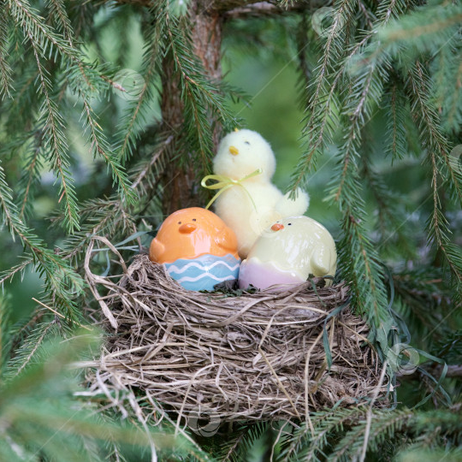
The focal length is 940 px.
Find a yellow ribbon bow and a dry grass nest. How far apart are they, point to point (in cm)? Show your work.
Yellow ribbon bow: pixel (228, 184), depth ≈ 52.6 cm
Dry grass nest: pixel (231, 346), depth ≈ 45.5 cm
Difference across the image ≈ 8.2 cm
Depth difference = 52.6 − 45.5 = 7.1 cm
Straight-line distance = √(difference across the image² + depth difference²) = √(8.2² + 7.1²) = 10.8 cm
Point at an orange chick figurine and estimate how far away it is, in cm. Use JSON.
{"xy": [196, 249], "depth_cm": 49.5}
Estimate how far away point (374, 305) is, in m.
0.44
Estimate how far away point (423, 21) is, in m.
0.38
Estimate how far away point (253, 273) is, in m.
0.49
